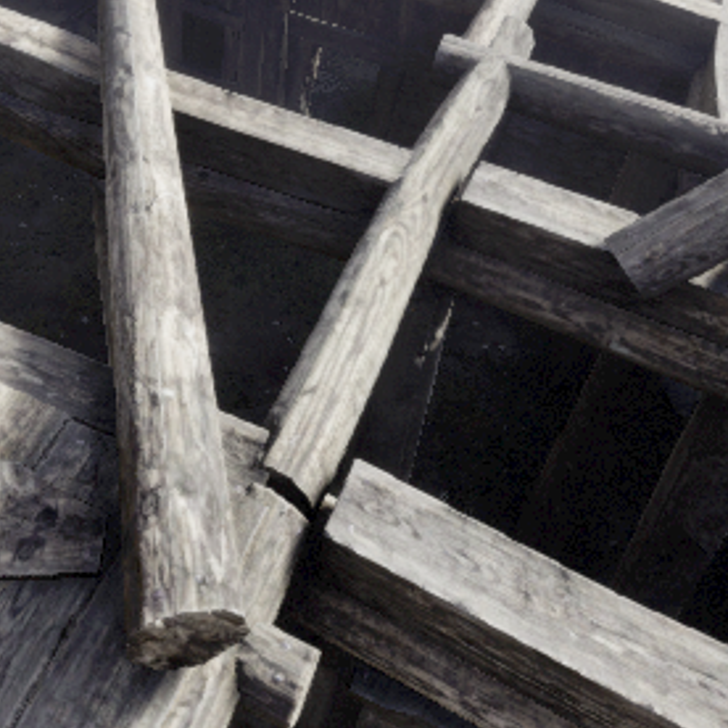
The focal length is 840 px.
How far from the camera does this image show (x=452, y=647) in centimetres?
395

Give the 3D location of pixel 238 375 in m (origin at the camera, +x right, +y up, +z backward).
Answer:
(-1.66, -0.08, -11.13)

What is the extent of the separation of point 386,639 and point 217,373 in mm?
7292

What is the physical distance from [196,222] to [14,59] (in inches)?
262

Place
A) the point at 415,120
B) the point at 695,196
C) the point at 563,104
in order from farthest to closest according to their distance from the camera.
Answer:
the point at 415,120 → the point at 563,104 → the point at 695,196

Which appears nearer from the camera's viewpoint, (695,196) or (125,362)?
(125,362)

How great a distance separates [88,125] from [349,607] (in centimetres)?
382

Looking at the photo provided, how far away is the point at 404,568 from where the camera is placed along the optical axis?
3.74 metres

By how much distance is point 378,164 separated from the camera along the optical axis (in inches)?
213

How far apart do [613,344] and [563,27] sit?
13.7 ft

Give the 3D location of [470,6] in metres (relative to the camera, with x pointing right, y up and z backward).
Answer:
(1.11, 3.74, -8.34)

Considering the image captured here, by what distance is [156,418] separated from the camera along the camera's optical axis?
3468 millimetres

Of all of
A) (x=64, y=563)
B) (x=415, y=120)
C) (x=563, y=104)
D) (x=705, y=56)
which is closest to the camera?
(x=64, y=563)

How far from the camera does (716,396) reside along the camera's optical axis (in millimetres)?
5637

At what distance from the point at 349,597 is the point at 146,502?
119 cm

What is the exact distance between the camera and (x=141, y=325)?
12.3 feet

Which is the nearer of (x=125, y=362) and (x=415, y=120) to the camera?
(x=125, y=362)

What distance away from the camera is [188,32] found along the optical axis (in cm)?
1289

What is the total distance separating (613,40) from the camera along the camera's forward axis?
810 cm

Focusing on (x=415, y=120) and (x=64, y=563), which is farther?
(x=415, y=120)

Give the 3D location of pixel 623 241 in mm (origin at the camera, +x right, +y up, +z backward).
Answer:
(1509, 750, -4987)

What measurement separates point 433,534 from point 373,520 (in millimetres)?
266

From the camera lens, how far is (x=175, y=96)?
5541mm
